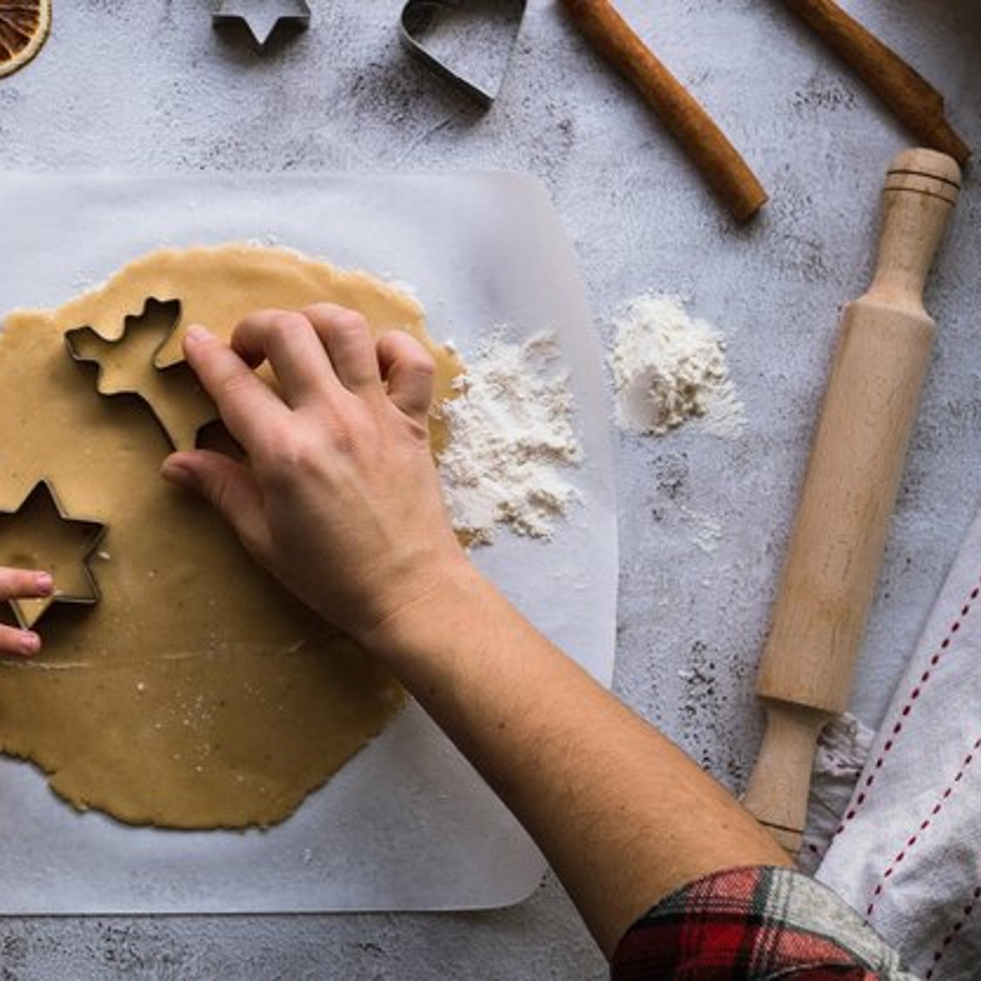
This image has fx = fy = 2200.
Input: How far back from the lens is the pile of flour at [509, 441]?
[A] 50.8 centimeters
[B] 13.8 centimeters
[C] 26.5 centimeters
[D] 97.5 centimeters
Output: D
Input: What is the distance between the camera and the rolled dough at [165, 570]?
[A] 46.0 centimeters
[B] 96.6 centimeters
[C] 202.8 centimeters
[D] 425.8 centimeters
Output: B
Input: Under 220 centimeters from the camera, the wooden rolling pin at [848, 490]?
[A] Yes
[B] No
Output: A
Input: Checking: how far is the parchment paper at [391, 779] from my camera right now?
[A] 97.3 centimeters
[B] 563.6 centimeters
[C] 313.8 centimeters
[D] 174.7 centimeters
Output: A
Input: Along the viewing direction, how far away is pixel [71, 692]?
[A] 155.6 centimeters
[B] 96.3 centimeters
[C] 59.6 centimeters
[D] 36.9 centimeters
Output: B
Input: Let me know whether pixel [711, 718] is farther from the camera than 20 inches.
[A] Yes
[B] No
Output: A
